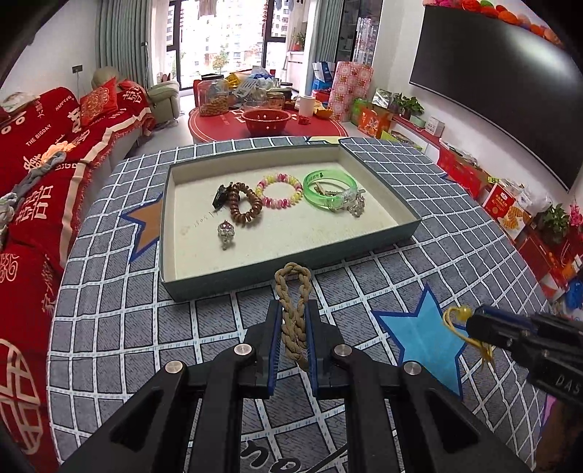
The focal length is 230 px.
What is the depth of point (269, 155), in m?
0.334
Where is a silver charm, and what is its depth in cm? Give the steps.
Pixel: (225, 229)
Edge pixels: (223, 221), (230, 243)
Apparent size = √((230 − 223)² + (243 − 221)²) = 23 px
True size ≈ 2.5 cm
Distance = focal length × true size ÷ apparent size = 230 × 2.5 ÷ 23 = 25.0 cm
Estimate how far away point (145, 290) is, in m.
0.187
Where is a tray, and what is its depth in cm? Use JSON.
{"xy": [308, 235], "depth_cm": 25.1}
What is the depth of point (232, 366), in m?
0.070
